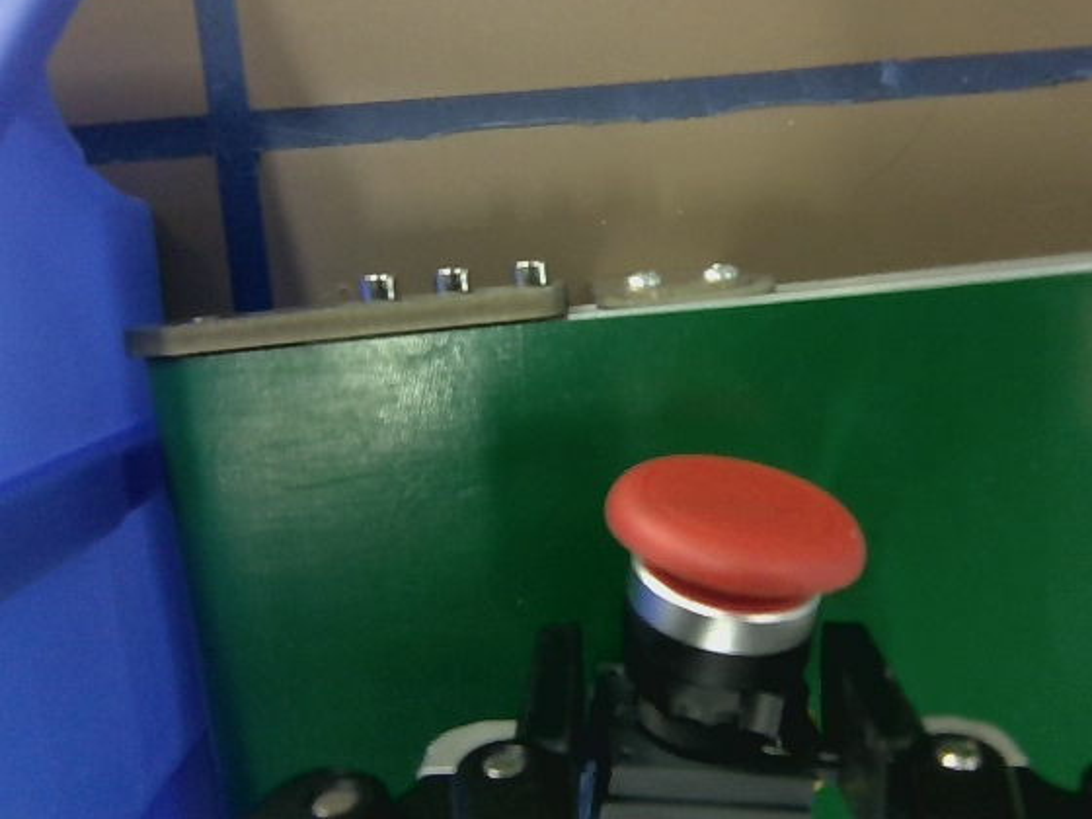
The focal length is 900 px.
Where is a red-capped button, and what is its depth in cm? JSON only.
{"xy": [738, 535], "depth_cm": 13.9}
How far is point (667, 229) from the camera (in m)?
0.242
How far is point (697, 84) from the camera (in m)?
0.239
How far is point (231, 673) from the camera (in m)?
0.180
